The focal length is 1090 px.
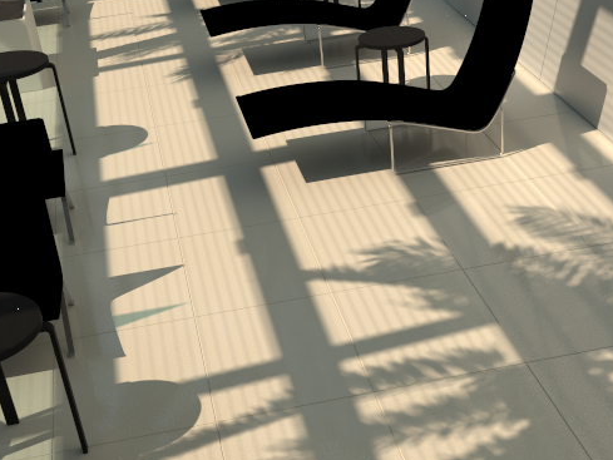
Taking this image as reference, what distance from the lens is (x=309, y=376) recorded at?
5769 mm

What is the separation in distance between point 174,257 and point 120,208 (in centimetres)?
99

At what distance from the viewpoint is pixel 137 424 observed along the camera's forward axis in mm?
5531

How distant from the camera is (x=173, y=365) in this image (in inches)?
237

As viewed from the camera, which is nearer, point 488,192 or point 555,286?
point 555,286

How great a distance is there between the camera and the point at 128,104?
10.2 metres

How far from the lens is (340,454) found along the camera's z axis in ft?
16.8

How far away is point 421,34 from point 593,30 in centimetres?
142

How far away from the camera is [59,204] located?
27.0 ft

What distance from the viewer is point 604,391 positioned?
5349 mm

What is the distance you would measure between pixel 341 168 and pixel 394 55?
260 centimetres

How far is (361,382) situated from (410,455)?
0.70m

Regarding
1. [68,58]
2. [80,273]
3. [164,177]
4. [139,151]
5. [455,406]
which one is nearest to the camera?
[455,406]

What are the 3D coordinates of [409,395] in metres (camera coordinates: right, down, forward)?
(0.52, 0.83, 5.51)

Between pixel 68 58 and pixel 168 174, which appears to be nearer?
pixel 168 174

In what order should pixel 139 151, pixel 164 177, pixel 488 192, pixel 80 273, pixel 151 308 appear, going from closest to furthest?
pixel 151 308 < pixel 80 273 < pixel 488 192 < pixel 164 177 < pixel 139 151

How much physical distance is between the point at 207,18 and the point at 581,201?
15.4 feet

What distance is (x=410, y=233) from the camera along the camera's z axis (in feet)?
23.7

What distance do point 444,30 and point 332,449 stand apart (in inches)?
272

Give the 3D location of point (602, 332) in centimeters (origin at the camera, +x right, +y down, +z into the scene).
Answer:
(160, 55, 586)

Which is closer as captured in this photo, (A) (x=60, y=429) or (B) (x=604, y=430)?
(B) (x=604, y=430)

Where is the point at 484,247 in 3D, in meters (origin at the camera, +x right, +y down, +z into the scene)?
(1.12, 0.11, 6.92)

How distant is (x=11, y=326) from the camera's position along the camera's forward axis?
4.98 metres
